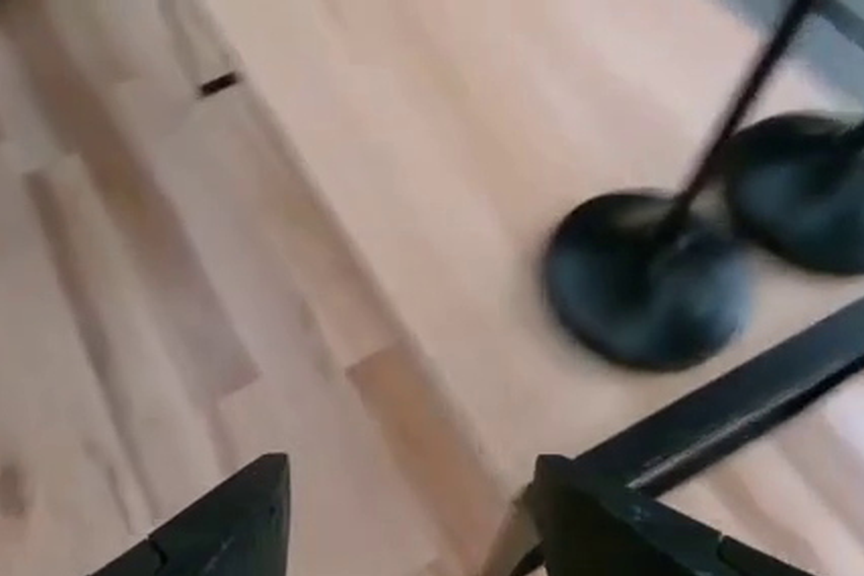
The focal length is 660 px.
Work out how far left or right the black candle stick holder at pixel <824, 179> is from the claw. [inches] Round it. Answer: Right 6 in.
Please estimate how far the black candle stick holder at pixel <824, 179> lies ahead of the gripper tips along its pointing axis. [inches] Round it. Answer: Roughly 5 in.
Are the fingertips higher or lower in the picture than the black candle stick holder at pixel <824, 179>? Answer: Lower.
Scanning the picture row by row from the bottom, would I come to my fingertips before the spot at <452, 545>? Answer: No.
